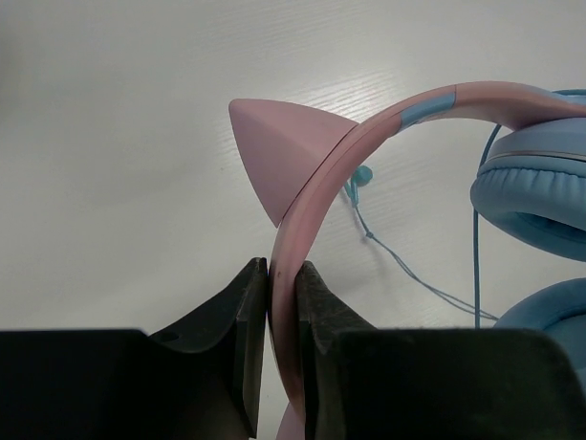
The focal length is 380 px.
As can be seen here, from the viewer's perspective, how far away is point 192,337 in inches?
2.88

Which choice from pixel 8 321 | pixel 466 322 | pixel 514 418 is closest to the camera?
pixel 514 418

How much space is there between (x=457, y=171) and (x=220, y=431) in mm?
353

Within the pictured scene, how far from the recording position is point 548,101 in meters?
0.14

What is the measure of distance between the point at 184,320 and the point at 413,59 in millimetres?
369

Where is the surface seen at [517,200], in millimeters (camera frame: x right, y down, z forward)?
(85, -7, 140)

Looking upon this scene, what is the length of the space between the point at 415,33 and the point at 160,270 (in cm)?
33.5

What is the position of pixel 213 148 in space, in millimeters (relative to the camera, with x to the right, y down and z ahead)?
(-71, -63, 335)

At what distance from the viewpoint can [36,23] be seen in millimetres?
326

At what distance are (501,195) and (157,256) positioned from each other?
0.27 meters

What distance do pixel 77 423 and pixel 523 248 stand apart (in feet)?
1.36

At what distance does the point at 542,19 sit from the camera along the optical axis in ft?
1.30

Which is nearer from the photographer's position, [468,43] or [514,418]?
[514,418]

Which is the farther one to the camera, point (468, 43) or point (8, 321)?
point (468, 43)

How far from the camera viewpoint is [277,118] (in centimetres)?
14.6

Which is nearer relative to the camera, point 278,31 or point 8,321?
point 8,321

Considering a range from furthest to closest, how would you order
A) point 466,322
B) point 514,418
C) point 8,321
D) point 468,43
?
point 468,43 > point 466,322 > point 8,321 > point 514,418

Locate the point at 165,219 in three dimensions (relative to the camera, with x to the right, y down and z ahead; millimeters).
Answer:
(-110, 0, 323)

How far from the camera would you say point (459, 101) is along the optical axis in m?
0.13

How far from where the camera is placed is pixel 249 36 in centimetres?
35.2

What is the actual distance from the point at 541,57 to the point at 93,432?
1.617 ft

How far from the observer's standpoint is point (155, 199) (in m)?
0.32

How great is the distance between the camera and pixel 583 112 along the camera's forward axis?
0.14 metres
